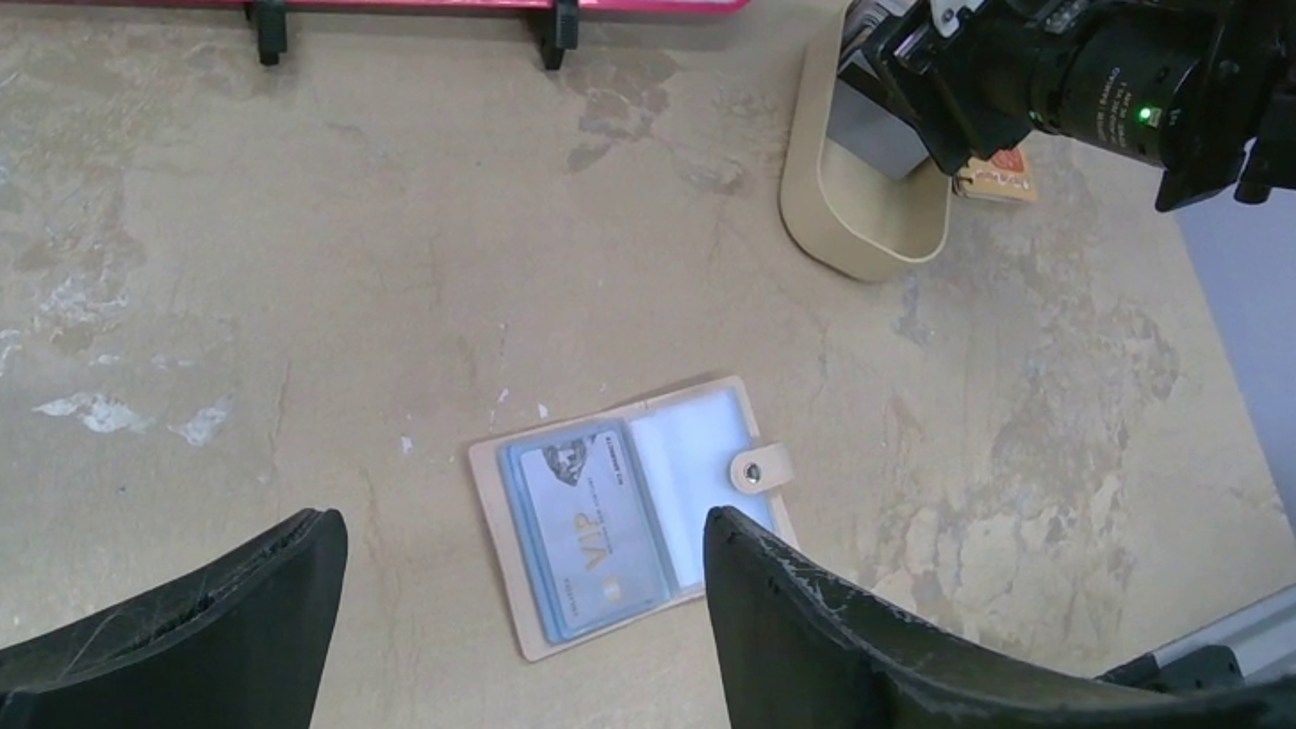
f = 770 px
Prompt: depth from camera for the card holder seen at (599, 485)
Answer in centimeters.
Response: Approximately 37.9 cm

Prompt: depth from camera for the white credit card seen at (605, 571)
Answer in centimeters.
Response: Approximately 37.1 cm

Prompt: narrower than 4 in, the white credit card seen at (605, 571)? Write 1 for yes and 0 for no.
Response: 1

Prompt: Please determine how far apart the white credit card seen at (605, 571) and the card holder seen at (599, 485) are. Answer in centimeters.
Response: Approximately 4.1 cm

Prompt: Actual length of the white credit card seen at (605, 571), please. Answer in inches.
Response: Approximately 3.6 in

